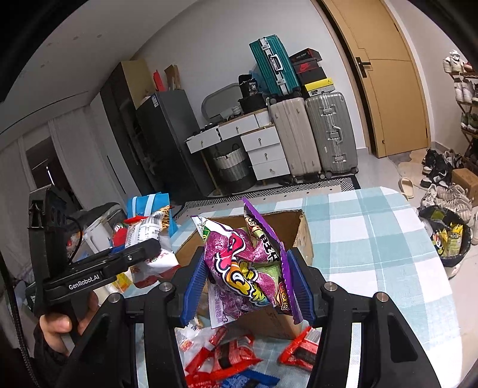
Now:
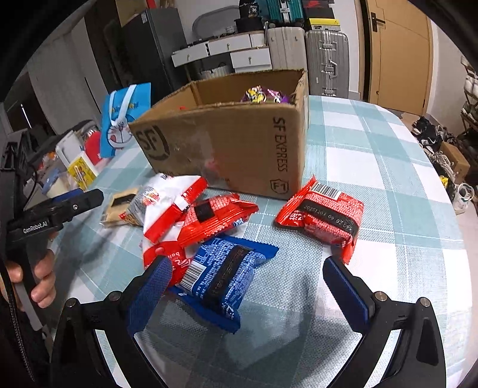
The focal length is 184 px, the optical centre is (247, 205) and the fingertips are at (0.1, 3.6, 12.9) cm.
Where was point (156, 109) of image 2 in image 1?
[182, 252]
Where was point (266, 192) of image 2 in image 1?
[274, 331]
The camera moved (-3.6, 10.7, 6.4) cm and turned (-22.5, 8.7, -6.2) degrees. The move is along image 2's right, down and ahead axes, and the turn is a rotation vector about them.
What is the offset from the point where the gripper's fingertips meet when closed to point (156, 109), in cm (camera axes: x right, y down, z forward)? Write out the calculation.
Match in image 1: (182, 252)
Lens distortion: too large to triangulate
Estimated depth ≈ 23.0 cm
Right of the camera ≈ -14.0 cm
Down from the camera ≈ -14.8 cm
Offset = (right, down, depth) - fingertips = (-14.0, -14.8, 23.0) - (0.1, 3.6, 12.9) = (-14.1, -18.4, 10.1) cm
Between the fingers? no
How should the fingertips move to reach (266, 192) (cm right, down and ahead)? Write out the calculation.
Match in image 1: (274, 331)
Lens distortion: too large to triangulate
Estimated depth ≈ 20.7 cm
Right of the camera = (x - centre x) · depth / focal length = (266 - 247) · 20.7 / 184 = 2.1 cm
Down from the camera = (y - centre y) · depth / focal length = (192 - 205) · 20.7 / 184 = -1.5 cm
Offset = (right, down, depth) - fingertips = (2.1, -1.5, 20.7) - (0.1, 3.6, 12.9) = (2.0, -5.1, 7.8) cm
Between the fingers? no
